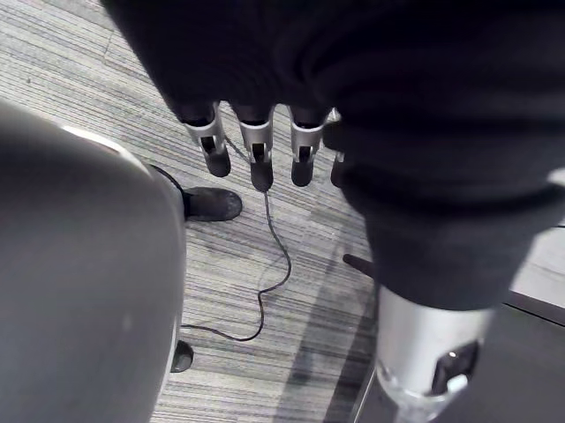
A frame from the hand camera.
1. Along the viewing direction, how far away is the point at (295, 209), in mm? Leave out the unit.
594
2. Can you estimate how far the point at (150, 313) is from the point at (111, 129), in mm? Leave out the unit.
466
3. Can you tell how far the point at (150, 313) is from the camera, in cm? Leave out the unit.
14.0
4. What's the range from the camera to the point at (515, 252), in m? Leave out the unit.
0.062
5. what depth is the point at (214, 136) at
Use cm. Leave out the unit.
13.5
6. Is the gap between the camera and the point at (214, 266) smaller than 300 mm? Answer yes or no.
no
